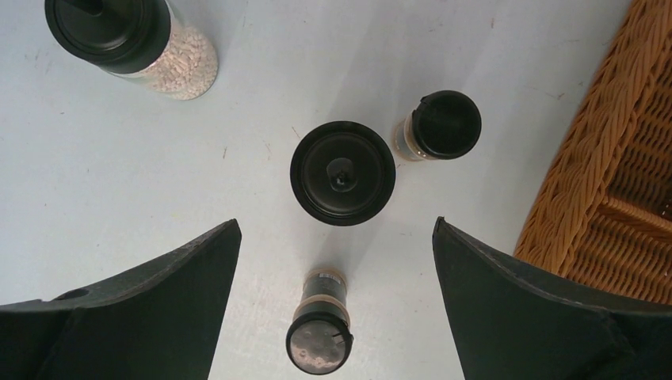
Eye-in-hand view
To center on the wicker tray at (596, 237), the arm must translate right.
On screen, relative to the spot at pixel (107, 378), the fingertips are higher.
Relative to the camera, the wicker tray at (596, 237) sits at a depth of 29.9 centimeters.
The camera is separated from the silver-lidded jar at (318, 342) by 20.9 centimeters.
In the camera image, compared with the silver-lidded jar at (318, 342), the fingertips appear higher.
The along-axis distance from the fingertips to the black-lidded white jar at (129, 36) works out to 11.0 centimeters.
